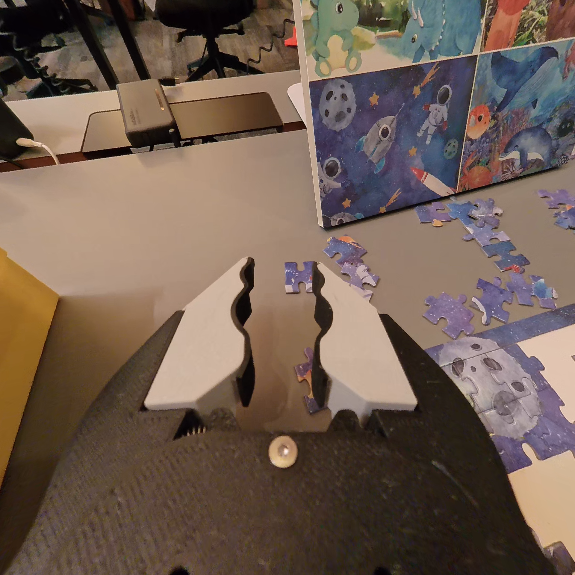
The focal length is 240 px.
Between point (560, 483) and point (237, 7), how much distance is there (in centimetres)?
226.5

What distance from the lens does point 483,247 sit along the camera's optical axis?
0.739ft

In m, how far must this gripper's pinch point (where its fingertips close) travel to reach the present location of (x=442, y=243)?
0.168

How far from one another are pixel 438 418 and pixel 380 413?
14mm

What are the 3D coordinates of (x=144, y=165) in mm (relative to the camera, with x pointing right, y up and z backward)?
(-172, 146, -290)

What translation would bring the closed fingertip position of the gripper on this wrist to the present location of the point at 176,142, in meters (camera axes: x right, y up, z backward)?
(-0.142, 0.171, -0.155)

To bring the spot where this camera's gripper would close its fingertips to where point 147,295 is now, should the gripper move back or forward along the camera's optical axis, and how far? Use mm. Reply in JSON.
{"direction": "forward", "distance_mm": 50}

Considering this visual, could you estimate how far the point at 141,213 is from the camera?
9.85 inches

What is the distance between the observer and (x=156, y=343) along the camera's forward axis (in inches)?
3.16

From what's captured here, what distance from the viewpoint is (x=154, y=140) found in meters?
0.308

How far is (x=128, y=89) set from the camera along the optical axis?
0.340m

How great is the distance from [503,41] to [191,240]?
0.317 metres

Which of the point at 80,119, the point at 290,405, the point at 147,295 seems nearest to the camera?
the point at 290,405

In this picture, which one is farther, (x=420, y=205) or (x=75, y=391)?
(x=420, y=205)

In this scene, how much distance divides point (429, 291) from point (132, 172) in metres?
0.342

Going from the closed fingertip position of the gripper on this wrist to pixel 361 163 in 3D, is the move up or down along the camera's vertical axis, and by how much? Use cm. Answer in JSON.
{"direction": "up", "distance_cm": 9.6}

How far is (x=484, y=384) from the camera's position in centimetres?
16.7

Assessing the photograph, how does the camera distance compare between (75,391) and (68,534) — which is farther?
(75,391)

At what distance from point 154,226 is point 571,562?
0.366 meters

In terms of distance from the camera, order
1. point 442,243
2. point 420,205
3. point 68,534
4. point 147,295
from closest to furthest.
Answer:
point 68,534
point 147,295
point 442,243
point 420,205

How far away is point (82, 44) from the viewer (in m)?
2.323

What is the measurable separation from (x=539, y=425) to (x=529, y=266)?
13.5 cm

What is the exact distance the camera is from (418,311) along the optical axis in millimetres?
195

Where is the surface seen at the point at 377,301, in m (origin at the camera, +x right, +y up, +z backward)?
(0.074, -0.011, -0.200)

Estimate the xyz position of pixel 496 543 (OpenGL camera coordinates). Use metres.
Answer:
(0.034, -0.042, -0.039)

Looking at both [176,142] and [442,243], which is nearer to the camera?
[442,243]

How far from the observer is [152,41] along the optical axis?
2.357 m
